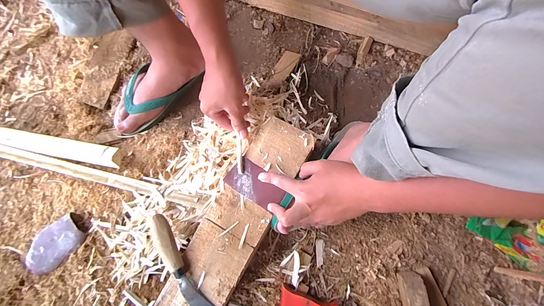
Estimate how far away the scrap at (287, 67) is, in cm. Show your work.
Opposite edges: (295, 52), (272, 85)
True size ≈ 8.1 cm
Size in the image = √((295 - 272)² + (85 - 52)²) = 40 px
Focal length ≈ 260 px
Depth = focal length × true size / size in the image = 260 × 8.1 / 40 = 52.6 cm
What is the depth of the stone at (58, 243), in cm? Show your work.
Opposite edges: (27, 269), (76, 223)
True size ≈ 11.6 cm
Size in the image = √((76 - 27)² + (269 - 223)²) = 67 px
Depth = focal length × true size / size in the image = 260 × 11.6 / 67 = 45.0 cm
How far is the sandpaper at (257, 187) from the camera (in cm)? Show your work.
Opposite edges: (230, 169), (280, 202)
True size ≈ 9.8 cm
Size in the image = √((280 - 230)² + (202 - 169)²) = 60 px
Depth = focal length × true size / size in the image = 260 × 9.8 / 60 = 42.5 cm
